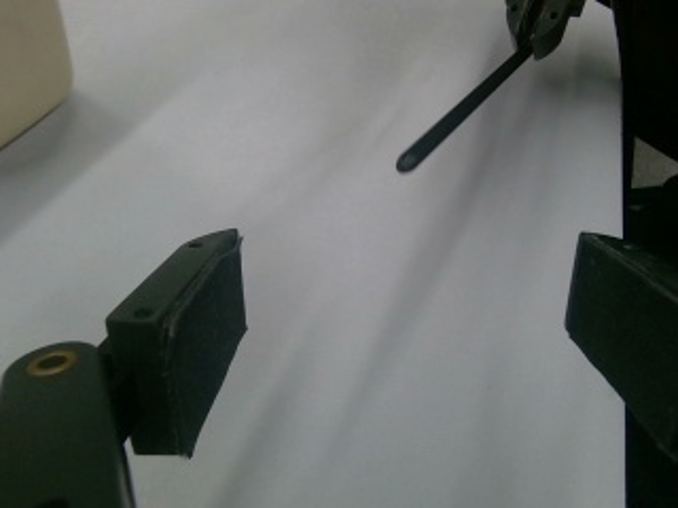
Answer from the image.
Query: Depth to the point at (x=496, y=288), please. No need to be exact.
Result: 23 centimetres
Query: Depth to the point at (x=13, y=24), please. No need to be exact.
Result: 17 centimetres
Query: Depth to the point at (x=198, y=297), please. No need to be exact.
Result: 8 centimetres
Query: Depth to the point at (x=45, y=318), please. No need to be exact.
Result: 17 centimetres
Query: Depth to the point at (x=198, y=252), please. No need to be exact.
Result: 9 centimetres
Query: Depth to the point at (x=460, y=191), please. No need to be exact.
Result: 26 centimetres
